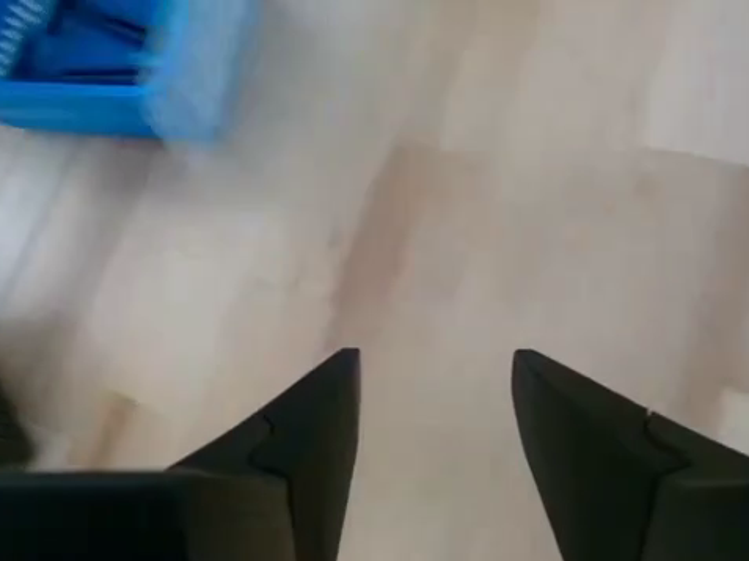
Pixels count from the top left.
L/R offset to the blue bin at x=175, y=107 from the tips? Use millimetres. Number only. Use signs: + is right.
-93

Determine the axial distance between the fingertips and the blue bin. Use millimetres. Number only.
107

